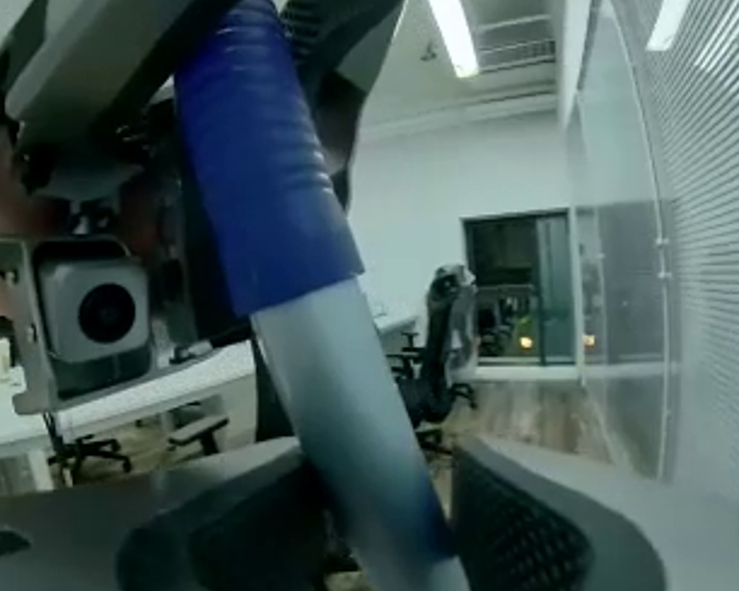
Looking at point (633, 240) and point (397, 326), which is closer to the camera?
point (633, 240)

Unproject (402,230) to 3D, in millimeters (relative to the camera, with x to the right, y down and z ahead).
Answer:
(406, -810, 4456)

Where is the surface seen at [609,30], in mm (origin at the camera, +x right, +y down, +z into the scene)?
(1065, -1167, 1177)

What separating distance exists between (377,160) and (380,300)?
1.821m

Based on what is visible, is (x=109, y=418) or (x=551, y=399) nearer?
(x=109, y=418)

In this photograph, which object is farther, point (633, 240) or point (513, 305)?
point (513, 305)

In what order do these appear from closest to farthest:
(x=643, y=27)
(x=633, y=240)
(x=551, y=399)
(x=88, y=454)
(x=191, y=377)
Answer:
(x=643, y=27) < (x=633, y=240) < (x=191, y=377) < (x=88, y=454) < (x=551, y=399)

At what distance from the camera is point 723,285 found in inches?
27.38

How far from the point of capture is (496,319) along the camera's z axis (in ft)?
14.542

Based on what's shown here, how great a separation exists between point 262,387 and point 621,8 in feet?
7.002

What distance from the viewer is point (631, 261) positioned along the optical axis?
153.2cm

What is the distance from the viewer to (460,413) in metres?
3.315

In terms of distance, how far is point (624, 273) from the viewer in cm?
168.7

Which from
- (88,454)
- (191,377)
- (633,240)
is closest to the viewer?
(633,240)

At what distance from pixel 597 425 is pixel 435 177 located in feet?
10.457

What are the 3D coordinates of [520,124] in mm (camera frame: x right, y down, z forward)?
(1766, -1995, 3768)

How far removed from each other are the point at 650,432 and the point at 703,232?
96.8cm

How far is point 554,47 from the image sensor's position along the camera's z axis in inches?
109.77

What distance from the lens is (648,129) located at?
3.442 ft

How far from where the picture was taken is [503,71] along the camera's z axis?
10.542 feet

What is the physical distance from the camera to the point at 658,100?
2.979 feet

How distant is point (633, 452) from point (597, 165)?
68.42 inches

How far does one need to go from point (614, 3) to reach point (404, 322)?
3142 millimetres
